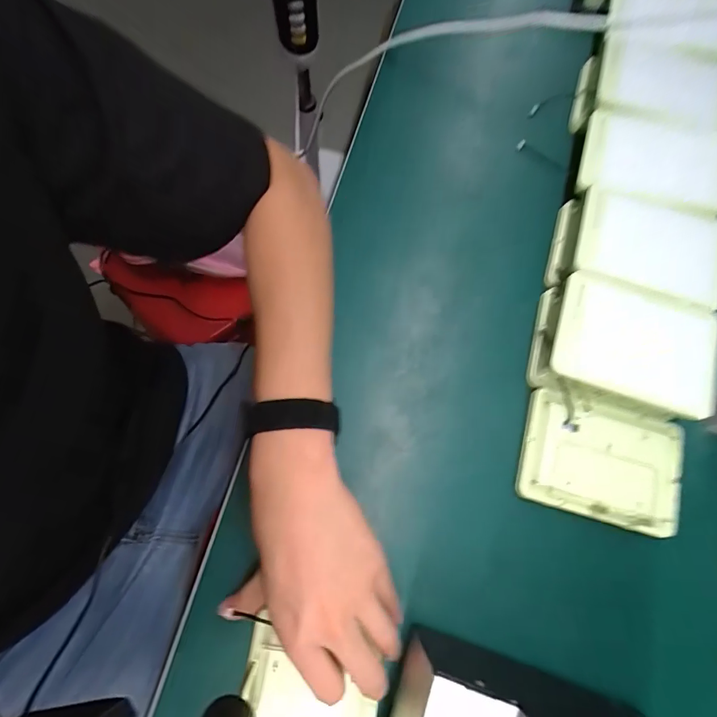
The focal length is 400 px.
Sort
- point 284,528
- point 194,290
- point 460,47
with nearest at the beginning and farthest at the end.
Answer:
point 284,528, point 460,47, point 194,290

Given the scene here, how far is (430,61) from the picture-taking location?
1.506 feet

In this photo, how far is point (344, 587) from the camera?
0.259m

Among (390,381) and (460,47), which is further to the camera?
(460,47)

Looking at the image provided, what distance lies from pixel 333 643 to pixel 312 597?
35 mm

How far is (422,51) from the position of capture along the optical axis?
44.4cm

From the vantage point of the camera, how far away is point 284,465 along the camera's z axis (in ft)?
0.838

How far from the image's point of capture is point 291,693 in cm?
29.3

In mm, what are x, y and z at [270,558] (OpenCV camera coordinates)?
(-56, 128, 255)

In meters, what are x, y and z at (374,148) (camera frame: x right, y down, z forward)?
(0.027, -0.346, 0.655)

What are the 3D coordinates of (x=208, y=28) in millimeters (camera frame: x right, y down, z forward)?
(-234, -514, 621)

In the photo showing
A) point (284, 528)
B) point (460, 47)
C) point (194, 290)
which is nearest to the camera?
point (284, 528)

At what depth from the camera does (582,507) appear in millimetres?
338

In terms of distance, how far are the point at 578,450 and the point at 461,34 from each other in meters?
0.441

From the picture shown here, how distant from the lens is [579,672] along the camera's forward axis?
0.334 m

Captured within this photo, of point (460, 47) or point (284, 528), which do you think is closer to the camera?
point (284, 528)

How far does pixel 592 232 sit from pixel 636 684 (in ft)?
1.284

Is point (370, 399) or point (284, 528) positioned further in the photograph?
point (370, 399)

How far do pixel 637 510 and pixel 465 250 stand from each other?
277 millimetres

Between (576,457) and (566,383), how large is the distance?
65mm

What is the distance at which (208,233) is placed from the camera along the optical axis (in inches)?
12.40

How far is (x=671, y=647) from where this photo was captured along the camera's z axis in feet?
1.069
